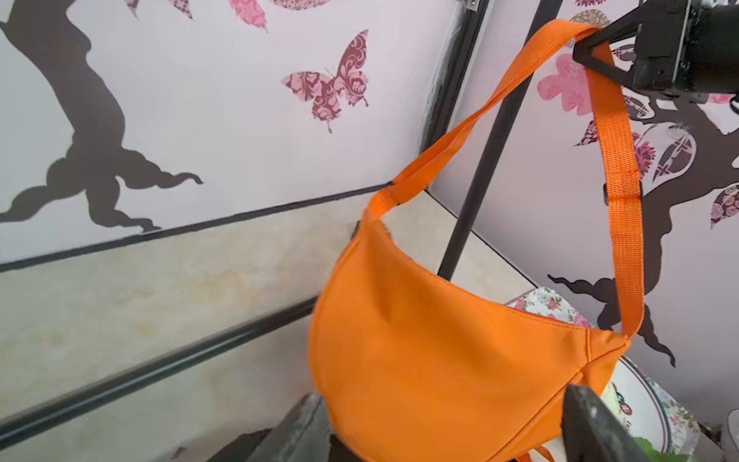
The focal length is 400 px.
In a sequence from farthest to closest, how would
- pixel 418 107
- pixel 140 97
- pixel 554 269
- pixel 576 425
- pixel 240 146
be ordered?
1. pixel 418 107
2. pixel 554 269
3. pixel 240 146
4. pixel 140 97
5. pixel 576 425

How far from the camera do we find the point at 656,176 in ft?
1.904

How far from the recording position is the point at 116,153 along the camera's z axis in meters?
0.590

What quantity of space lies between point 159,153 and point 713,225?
0.840 m

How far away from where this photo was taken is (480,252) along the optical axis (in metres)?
0.761

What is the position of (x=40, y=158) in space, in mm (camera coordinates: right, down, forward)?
(-383, -86, 545)

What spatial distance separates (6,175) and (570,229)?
82.5 centimetres

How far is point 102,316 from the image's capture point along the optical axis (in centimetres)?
51.1

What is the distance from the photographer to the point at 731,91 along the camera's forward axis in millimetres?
228

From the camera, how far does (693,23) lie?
0.754 ft

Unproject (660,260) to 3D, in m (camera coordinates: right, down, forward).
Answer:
(0.499, 0.048, 0.603)

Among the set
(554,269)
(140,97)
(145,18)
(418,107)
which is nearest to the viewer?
(145,18)

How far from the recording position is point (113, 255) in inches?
22.80

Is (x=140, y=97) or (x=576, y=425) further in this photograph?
(x=140, y=97)

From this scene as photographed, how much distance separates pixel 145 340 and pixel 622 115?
0.540 metres

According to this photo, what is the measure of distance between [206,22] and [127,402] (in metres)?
0.429

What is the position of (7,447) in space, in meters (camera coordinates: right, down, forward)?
(-0.290, 0.163, 0.404)

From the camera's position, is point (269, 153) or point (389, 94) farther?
point (389, 94)

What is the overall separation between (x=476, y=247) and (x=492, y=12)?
45.5 cm

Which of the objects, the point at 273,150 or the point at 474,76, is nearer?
the point at 273,150

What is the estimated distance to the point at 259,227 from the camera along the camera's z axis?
0.683m

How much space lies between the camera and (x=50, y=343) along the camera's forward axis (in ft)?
1.567

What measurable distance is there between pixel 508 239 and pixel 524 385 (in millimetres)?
575
